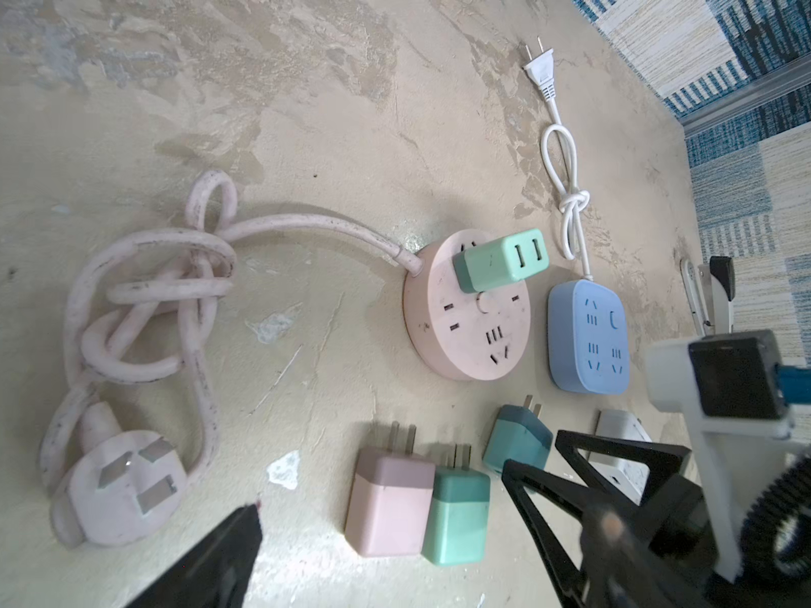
Question: Would it be false to say the teal charger at <519, 440> is to the left of the pink charger at <391, 495> from the camera's view?
[1] yes
[2] no
Answer: 1

Question: A horizontal scan of the image sees the teal charger at <519, 440> before the pink charger at <391, 495>. At which edge, left or right, does the scan finish?
[1] right
[2] left
Answer: 2

Question: If the picture were flipped upside down, would the green charger at <455, 537> be above the green plug at <492, 264>?
[1] yes
[2] no
Answer: 1

